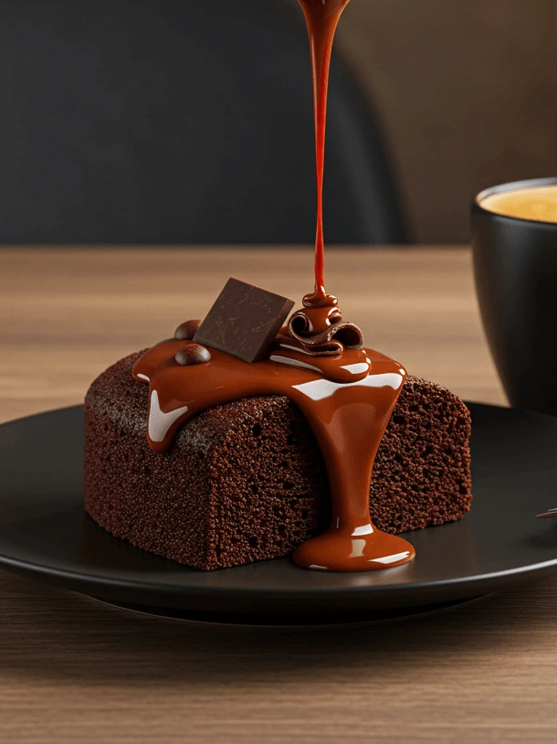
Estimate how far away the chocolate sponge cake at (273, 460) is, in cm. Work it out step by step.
Opposite edges: (84, 450), (470, 489)
Actual size: about 11.9 cm
Size in pixels = sqrt((470 - 84)^2 + (489 - 450)^2) = 388 px
Focal length: about 2850 px
Distance from the camera = focal length * actual size / size in pixels = 2850 * 11.9 / 388 = 87.4 cm
